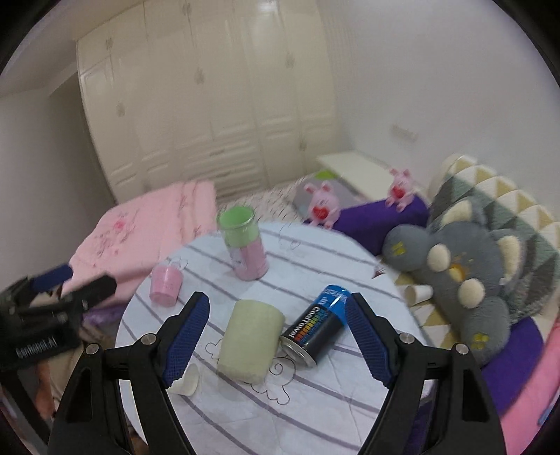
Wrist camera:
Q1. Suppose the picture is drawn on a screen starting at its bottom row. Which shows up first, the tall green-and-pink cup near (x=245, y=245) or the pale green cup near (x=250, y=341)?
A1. the pale green cup

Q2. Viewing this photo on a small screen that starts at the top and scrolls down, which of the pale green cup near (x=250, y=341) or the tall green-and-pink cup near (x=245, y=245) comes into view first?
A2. the tall green-and-pink cup

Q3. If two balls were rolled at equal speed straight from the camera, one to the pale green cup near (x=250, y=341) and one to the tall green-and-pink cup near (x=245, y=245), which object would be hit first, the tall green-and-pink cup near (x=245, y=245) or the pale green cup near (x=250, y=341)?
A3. the pale green cup

